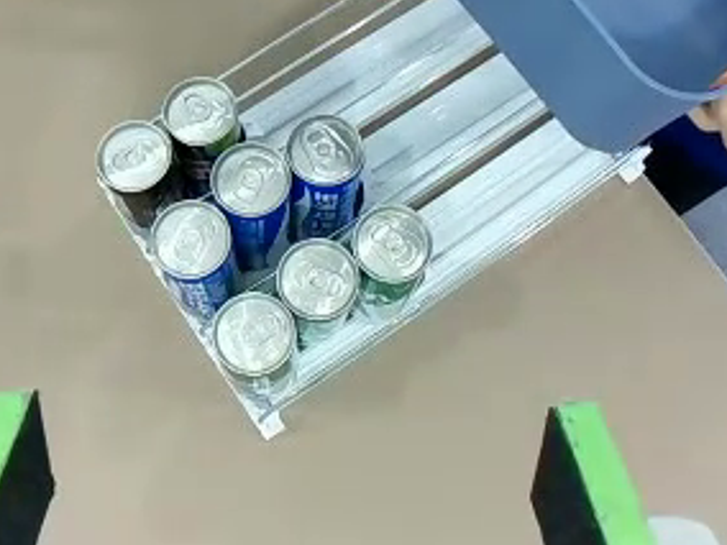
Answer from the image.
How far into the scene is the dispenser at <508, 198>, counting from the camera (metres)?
~0.742 m
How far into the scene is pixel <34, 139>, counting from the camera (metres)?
~0.735 m
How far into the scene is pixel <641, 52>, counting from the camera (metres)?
~0.506 m
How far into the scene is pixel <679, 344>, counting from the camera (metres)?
~0.725 m
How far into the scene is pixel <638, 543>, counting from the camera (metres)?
~0.106 m
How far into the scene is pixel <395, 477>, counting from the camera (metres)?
~0.686 m
